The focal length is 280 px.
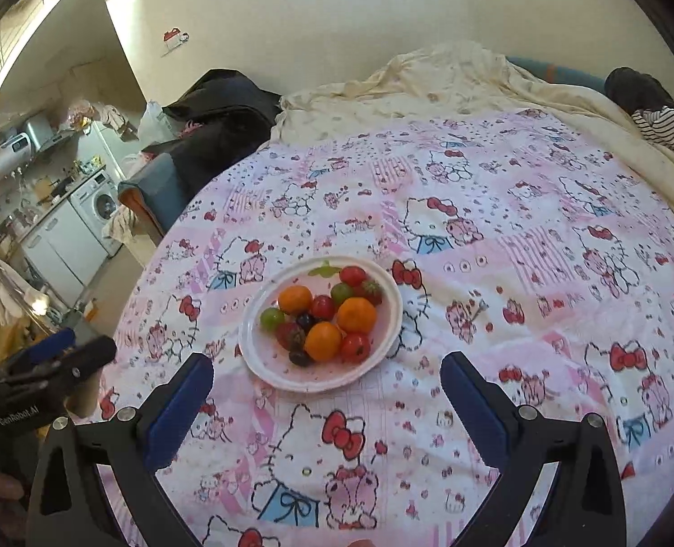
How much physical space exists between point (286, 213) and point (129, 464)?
1.676 ft

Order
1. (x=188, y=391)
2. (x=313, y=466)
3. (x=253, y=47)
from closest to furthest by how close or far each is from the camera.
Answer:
(x=188, y=391), (x=313, y=466), (x=253, y=47)

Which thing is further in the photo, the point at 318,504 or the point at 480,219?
the point at 480,219

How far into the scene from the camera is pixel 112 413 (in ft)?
0.798

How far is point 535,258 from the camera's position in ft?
0.930

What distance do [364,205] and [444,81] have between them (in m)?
1.062

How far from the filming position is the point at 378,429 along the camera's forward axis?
226mm

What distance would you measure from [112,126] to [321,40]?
2470 millimetres

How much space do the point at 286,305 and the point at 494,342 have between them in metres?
0.247

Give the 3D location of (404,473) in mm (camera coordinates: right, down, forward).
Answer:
(58, 167, 183)

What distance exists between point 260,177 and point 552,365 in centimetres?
70.7

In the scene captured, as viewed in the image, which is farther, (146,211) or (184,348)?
(146,211)

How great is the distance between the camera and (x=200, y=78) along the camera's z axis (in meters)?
1.070

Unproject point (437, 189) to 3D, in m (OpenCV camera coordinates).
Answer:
(0.178, -0.149, 0.455)

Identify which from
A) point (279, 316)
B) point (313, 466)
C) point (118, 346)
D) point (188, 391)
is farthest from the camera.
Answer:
point (118, 346)

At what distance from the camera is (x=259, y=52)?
44.22 inches

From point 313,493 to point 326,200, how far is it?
0.484 m

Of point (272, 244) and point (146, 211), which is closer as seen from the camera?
point (272, 244)

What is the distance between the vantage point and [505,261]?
0.301m

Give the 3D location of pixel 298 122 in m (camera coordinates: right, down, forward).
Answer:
(-0.163, -0.664, 1.084)

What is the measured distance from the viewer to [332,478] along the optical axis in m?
0.193

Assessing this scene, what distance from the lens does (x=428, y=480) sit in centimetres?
17.1

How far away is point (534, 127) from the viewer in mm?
563
